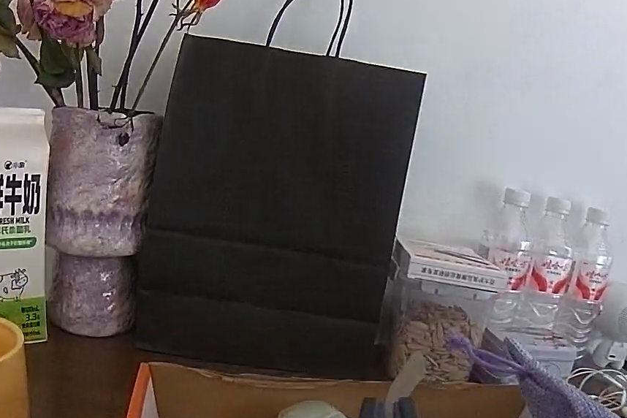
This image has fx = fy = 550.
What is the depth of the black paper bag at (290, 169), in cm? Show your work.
Physical size ≈ 24.6 cm
Edges: (160, 146), (403, 190)
Size in pixels = sqrt((403 - 160)^2 + (190 - 146)^2) = 247 px
Distance = focal length * physical size / size in pixels = 550 * 24.6 / 247 = 54.8 cm
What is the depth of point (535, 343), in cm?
61.4
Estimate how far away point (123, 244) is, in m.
0.505
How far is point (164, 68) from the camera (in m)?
0.541
